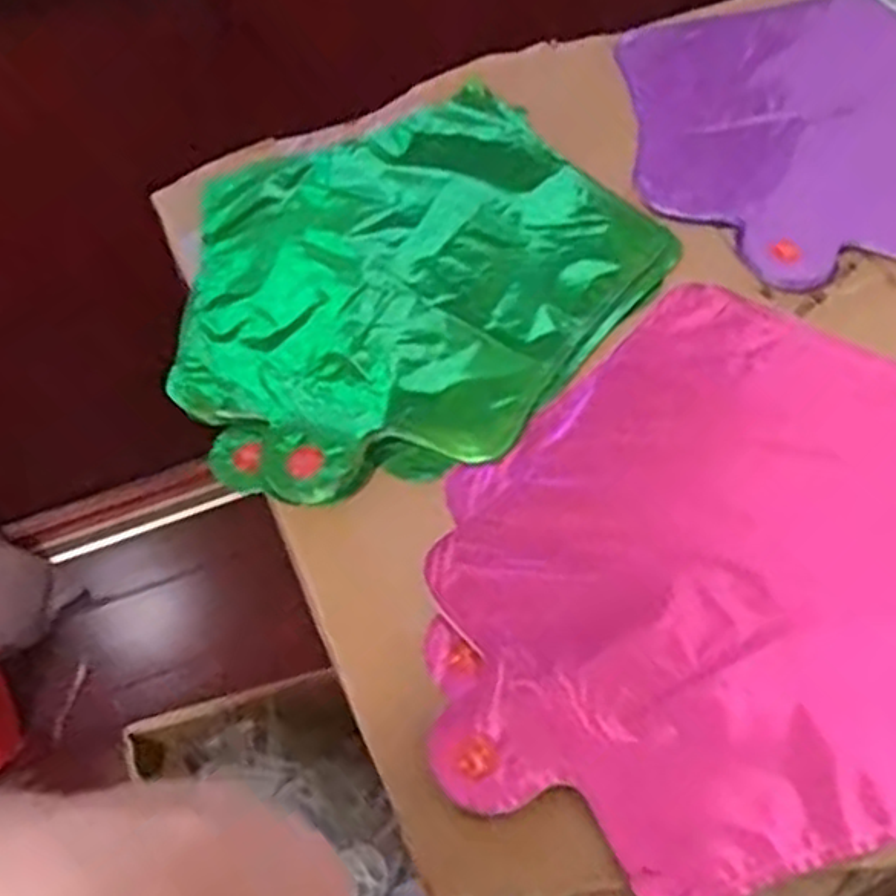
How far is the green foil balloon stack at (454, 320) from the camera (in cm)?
46.5
